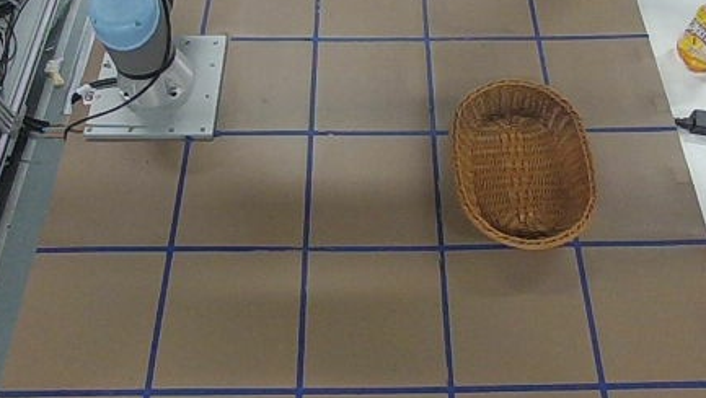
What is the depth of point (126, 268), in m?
1.05
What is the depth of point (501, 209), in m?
1.08
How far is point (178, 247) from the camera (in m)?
1.07
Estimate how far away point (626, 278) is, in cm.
103.0
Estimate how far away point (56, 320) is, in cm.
100.3
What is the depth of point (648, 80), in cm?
123.8
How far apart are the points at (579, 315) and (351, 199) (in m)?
0.44
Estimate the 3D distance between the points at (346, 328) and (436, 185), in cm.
31.2
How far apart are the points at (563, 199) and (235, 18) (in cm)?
79.1
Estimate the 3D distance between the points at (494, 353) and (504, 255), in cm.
17.0
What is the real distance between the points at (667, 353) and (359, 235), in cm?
54.2
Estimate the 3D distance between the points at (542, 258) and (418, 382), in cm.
30.6
